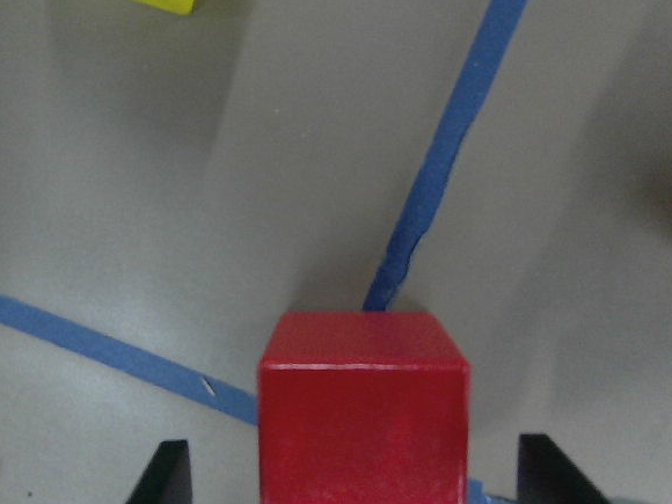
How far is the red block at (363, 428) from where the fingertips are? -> around 1.7 in
